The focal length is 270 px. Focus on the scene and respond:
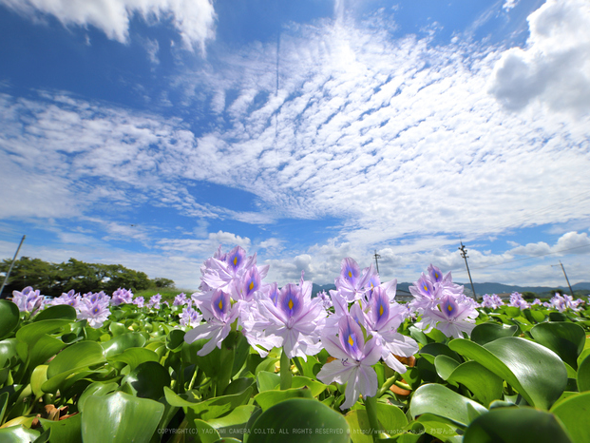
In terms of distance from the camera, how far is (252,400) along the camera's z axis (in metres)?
1.13

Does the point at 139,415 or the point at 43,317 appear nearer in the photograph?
the point at 139,415

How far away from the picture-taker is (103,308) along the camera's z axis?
11.1 ft

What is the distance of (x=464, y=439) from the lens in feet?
1.62

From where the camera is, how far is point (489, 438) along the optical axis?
50cm

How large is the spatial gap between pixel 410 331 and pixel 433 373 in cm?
78

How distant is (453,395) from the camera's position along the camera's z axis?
924mm

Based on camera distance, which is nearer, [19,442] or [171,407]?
[19,442]

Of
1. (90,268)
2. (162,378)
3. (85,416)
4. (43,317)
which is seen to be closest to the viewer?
(85,416)

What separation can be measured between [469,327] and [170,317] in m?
6.51

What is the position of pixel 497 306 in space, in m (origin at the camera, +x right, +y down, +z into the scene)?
(5.18, 2.21, 6.54)

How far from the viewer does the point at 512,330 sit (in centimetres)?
154

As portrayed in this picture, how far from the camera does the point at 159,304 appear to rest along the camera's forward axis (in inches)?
383

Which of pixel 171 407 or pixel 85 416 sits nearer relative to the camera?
pixel 85 416

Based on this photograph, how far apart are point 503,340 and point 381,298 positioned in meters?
0.47

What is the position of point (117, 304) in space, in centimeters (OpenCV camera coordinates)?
(-457, 220, 708)

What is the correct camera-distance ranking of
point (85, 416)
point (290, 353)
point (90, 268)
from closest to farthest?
point (85, 416) → point (290, 353) → point (90, 268)

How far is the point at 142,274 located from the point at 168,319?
1380 inches

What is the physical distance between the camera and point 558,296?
6.22 meters

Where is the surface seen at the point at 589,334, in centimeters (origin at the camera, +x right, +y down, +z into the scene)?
(282, 109, 241)

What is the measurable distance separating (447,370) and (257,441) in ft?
3.16

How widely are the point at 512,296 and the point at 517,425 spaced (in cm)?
822

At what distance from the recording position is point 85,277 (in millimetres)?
30919
